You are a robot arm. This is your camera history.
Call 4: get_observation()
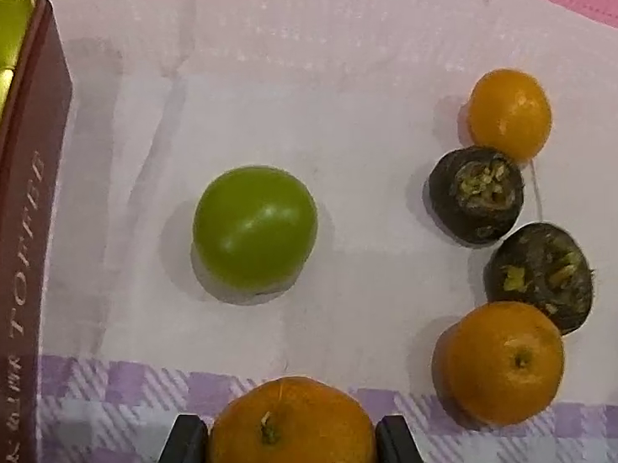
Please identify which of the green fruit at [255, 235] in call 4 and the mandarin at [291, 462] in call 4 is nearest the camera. mandarin
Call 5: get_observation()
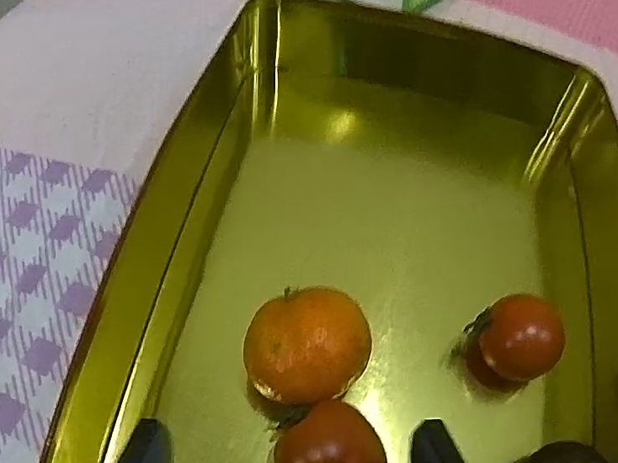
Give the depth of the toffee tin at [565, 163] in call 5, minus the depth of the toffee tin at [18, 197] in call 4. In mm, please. 106
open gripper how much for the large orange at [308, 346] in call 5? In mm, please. 40
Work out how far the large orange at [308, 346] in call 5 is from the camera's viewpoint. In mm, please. 150
